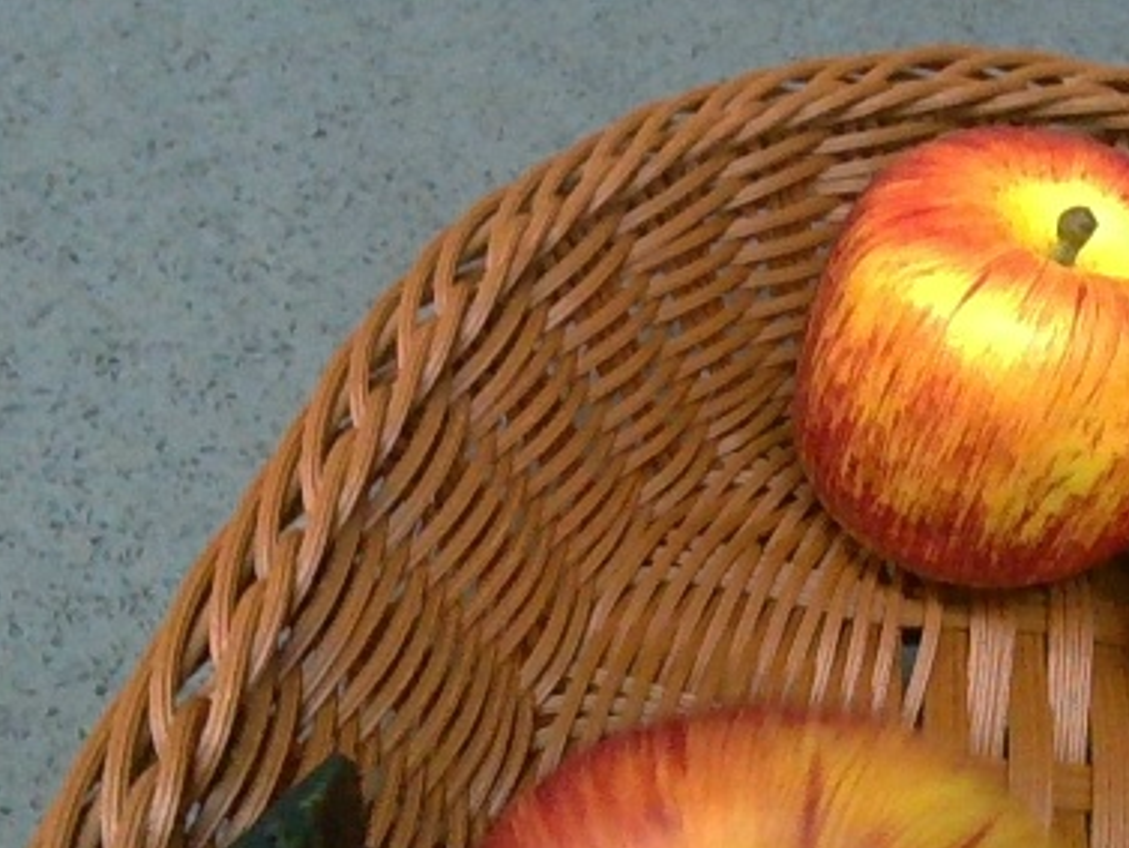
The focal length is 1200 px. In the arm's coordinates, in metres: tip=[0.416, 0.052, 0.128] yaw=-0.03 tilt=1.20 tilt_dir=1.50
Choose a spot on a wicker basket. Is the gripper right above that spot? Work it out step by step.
Wicker basket: at (531, 528)
Spot straight below the gripper: (755, 789)
Gap right in the image ≈ -0.022 m
Gap up in the image ≈ 0.077 m
Image right, in the arm's axes = (cos(yaw), sin(yaw)) = (cos(-0.03), sin(-0.03)) = (1.000, -0.030)
Image up, in the arm's axes = (-sin(yaw), cos(yaw)) = (0.030, 1.000)
Move = gap right × image right + gap up × image up = -0.022 × (1.000, -0.030) + 0.077 × (0.030, 1.000) = (-0.020, 0.078) m
New position = tip + move = (0.416, 0.052) + (-0.020, 0.078) = (0.396, 0.130) m
Distance to move = √((-0.020)² + 0.078²) = 0.081 m
Lined up (within 0.02 m)? 0.081 ≥ 0.02, so no
